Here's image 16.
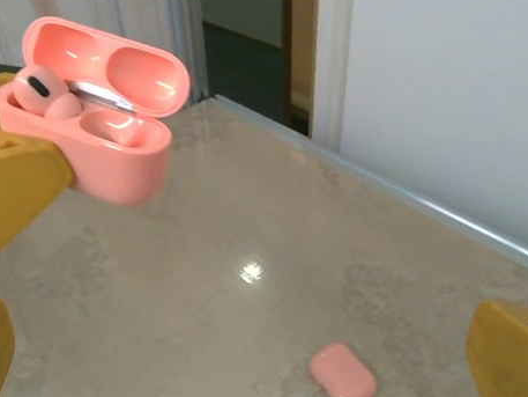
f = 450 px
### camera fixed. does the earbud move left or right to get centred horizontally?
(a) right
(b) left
(a) right

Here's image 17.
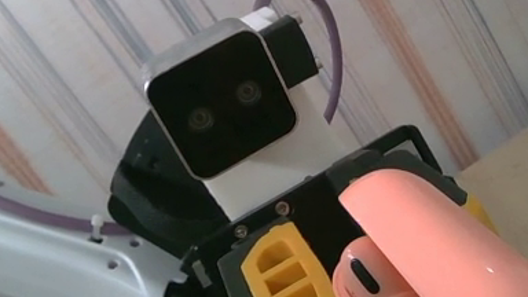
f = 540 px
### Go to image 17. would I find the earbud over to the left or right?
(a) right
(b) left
(a) right

